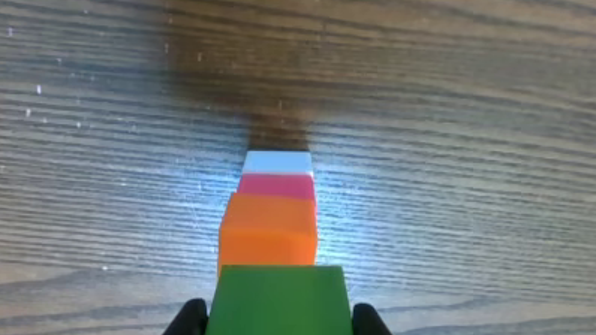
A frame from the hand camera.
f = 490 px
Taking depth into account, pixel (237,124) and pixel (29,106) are 0.083 m apart.
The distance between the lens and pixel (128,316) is 0.220 m.
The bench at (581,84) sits 0.196 m from the camera.
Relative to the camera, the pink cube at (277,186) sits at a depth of 0.158 m.
